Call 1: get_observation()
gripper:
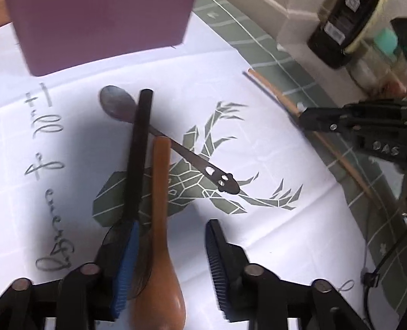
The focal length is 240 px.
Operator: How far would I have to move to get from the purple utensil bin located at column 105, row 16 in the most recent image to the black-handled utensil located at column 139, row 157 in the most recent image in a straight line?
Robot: 0.133 meters
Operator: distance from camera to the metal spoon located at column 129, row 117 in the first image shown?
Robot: 0.183 meters
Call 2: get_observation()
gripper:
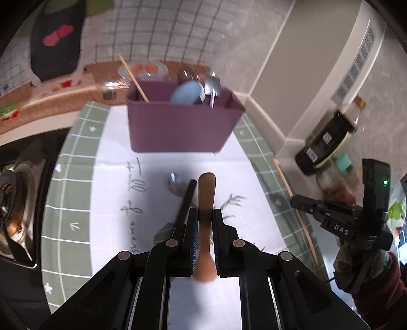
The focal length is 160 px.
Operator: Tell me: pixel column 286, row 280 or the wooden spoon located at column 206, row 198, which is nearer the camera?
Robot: pixel column 286, row 280
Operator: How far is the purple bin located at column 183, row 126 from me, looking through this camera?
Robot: 0.235 meters
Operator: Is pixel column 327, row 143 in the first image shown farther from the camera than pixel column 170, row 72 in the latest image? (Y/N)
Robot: N
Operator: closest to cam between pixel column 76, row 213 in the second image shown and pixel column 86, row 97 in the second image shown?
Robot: pixel column 76, row 213 in the second image shown
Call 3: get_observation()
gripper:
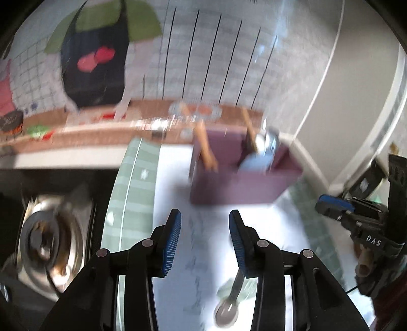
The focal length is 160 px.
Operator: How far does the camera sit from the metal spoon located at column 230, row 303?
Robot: 0.167 meters
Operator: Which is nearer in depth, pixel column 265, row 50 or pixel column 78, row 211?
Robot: pixel column 78, row 211
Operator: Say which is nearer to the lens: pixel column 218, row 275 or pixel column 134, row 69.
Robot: pixel column 218, row 275
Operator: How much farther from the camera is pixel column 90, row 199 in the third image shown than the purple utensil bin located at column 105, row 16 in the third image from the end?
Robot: 0.057 meters
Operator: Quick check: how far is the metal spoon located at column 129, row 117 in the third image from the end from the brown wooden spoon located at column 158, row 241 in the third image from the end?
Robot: 0.102 meters
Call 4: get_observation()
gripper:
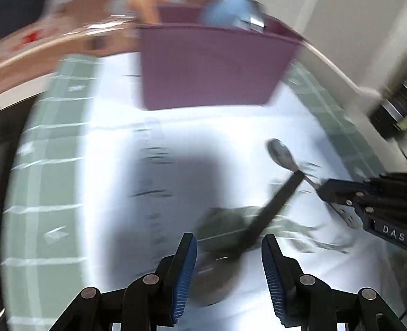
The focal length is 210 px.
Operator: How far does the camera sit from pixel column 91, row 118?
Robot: 0.216 meters
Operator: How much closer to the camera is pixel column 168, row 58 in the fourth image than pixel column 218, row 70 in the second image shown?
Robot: 0.158 meters
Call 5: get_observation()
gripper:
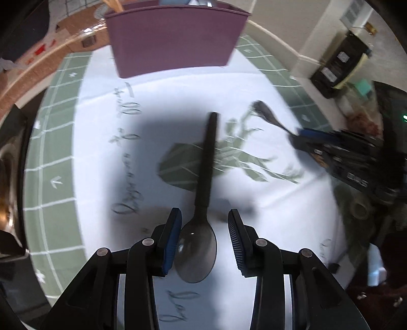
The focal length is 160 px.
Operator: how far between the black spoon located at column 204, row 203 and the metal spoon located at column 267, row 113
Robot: 0.149 meters
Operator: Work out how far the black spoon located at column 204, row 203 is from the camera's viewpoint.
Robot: 0.132 meters
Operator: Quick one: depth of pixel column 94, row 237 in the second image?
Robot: 0.156 meters
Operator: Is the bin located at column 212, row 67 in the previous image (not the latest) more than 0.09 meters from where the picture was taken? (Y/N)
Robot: Y
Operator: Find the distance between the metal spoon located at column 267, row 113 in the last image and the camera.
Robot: 0.190 meters
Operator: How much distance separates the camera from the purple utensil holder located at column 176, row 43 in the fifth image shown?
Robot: 0.149 meters
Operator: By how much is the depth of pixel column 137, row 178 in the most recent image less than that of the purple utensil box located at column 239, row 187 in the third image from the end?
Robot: 0.101 meters
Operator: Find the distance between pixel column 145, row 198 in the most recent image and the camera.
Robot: 0.129 meters
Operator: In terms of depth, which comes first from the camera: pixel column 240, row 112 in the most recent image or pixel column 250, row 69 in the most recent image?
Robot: pixel column 240, row 112 in the most recent image
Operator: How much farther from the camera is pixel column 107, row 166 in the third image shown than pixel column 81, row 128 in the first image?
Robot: 0.122 meters
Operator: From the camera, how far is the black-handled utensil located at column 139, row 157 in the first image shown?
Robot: 0.167 meters
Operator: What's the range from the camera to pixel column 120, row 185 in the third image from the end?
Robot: 0.251 meters
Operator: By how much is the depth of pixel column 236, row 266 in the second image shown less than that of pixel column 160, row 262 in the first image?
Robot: 0.068 meters
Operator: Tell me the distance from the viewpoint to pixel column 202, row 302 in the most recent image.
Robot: 0.103 meters
